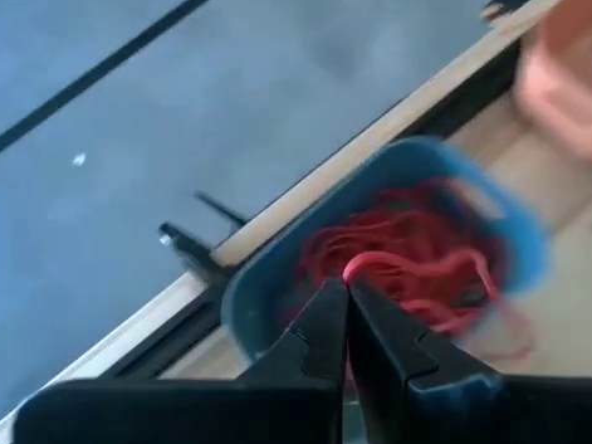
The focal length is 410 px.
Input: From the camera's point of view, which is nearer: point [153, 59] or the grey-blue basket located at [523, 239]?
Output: It looks like the grey-blue basket located at [523, 239] is nearer.
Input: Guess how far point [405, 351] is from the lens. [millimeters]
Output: It's roughly 65 millimeters from the lens.
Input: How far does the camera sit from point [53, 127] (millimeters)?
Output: That's 1503 millimeters.
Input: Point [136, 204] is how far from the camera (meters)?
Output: Close to 1.334 meters.
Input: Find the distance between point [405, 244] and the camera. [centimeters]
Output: I'd estimate 22.9 centimeters.
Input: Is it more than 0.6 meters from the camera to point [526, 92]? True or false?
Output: False.
